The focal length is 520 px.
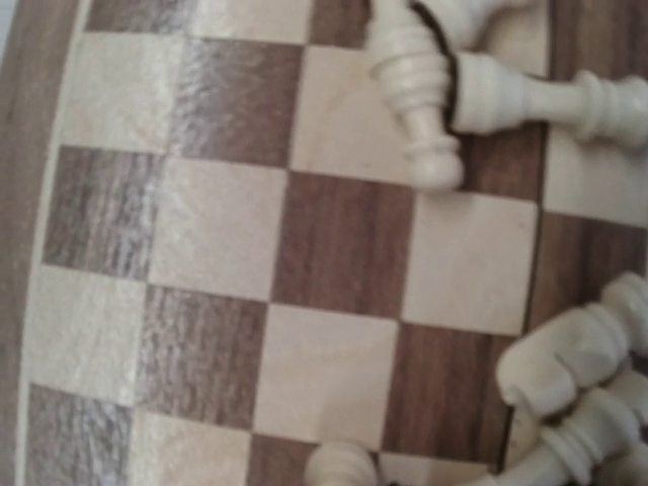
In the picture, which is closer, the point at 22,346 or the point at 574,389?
the point at 574,389

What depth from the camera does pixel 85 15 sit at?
0.123m

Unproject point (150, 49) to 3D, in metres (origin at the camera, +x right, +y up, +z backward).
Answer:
(-0.042, 0.049, -0.121)

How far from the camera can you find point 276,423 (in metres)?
0.115

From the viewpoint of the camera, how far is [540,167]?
114 mm

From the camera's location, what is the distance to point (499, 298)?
113 millimetres

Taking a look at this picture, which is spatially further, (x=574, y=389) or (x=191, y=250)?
(x=191, y=250)

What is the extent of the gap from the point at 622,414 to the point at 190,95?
12.1 centimetres

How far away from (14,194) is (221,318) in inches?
2.53

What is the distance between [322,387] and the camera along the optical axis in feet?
0.377

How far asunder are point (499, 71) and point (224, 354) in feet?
0.283

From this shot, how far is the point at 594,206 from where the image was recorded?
0.113 m

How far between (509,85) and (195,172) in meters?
0.072

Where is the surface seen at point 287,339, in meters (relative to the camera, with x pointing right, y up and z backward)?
(-0.007, -0.022, -0.116)

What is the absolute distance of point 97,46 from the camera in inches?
4.82

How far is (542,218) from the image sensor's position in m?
0.113

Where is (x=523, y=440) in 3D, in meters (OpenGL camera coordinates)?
(0.047, -0.046, -0.111)

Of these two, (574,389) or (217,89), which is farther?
(217,89)

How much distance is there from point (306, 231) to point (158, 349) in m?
0.045

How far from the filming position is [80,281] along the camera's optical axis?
4.73 inches

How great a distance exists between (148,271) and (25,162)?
4.5 cm
